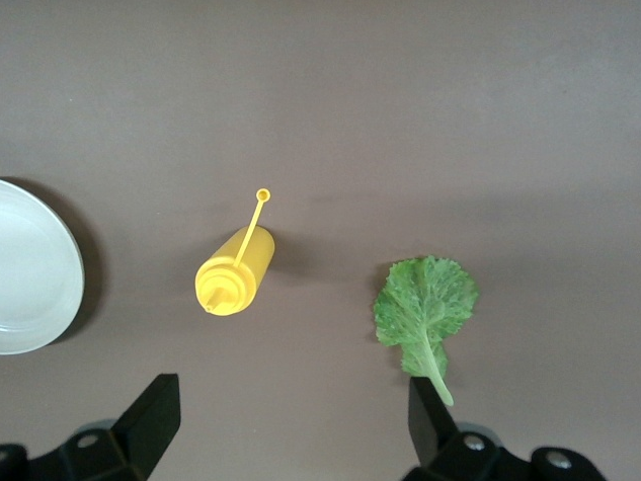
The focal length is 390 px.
distance to the surface at [619, 351] minus distance to the surface at [129, 77] = 2.9 inches
the surface at [435, 225] distance from lens = 17.2 inches
3D dist the surface at [619, 351] to the surface at [471, 301] = 8.2 inches
nearer item, the surface at [332, 82] vs the surface at [367, 417] = the surface at [332, 82]
sensor-to-surface at [466, 415] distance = 19.3 inches
estimated depth of the surface at [471, 301] = 17.6 inches
measured distance the surface at [466, 415] to the surface at [435, 225] = 9.9 inches
point-to-point distance the surface at [367, 417]–the surface at [129, 77] = 18.7 inches
